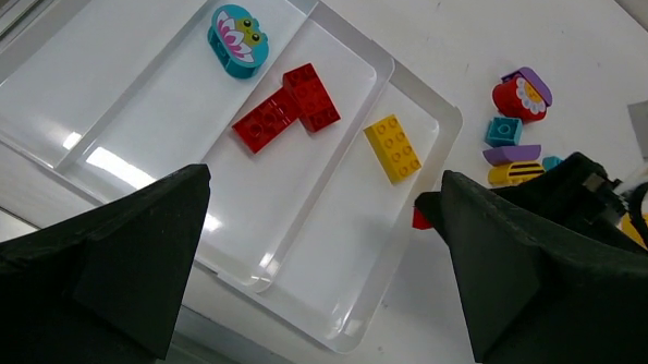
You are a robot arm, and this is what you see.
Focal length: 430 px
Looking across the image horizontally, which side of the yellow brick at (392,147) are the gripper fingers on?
Left.

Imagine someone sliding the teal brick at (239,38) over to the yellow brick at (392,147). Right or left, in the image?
Right.

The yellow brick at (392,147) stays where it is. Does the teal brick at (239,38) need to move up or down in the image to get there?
Down.

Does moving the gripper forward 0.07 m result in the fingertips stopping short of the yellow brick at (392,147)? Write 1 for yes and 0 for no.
1

